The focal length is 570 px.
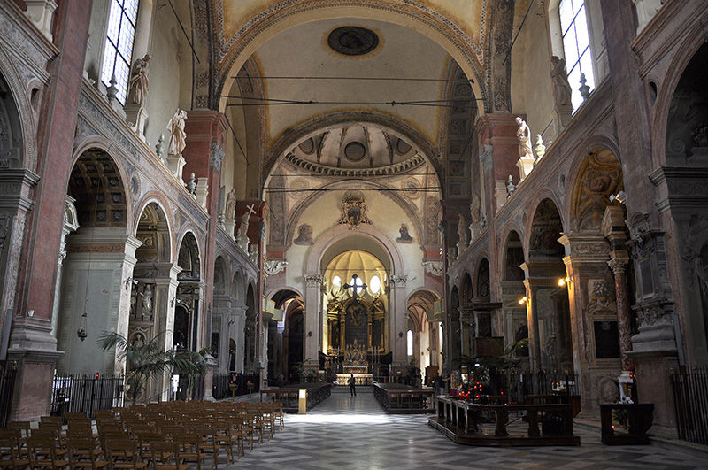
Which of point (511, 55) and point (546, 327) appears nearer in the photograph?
point (546, 327)

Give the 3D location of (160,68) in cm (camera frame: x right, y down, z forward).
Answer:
(-580, -499, 1720)

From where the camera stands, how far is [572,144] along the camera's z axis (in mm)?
12125

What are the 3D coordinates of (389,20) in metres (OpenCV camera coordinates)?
(1.25, -7.47, 20.00)

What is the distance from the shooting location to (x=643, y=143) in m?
8.91

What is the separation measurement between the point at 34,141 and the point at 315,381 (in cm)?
2760

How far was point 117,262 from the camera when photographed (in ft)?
42.2

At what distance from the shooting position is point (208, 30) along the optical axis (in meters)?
18.6

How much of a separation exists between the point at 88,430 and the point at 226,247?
639 inches

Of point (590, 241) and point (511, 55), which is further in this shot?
point (511, 55)

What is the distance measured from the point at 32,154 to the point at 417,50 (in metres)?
18.1

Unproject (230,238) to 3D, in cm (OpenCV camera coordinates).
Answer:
(-488, 14, 2264)

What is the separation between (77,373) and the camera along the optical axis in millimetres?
12227

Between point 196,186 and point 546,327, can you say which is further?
point 196,186

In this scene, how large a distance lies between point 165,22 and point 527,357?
47.4ft

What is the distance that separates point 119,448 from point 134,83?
10.8 m

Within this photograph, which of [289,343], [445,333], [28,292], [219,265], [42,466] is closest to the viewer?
[42,466]

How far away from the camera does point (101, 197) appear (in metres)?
12.9

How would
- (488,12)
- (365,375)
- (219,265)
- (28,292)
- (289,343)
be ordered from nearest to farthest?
(28,292), (488,12), (219,265), (365,375), (289,343)

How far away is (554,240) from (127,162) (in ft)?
35.3

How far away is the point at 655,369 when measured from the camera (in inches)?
332

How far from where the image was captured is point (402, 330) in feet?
118

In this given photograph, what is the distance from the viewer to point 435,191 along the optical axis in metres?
36.3
